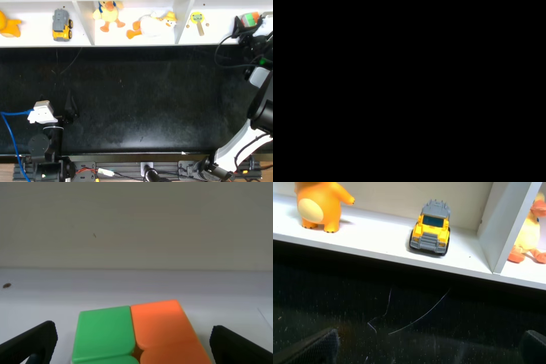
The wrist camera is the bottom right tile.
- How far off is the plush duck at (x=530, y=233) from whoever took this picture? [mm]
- 345 mm
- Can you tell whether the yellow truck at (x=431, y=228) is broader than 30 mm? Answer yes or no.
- yes
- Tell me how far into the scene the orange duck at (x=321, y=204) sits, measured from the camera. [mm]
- 292 mm
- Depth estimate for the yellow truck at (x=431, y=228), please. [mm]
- 285 mm
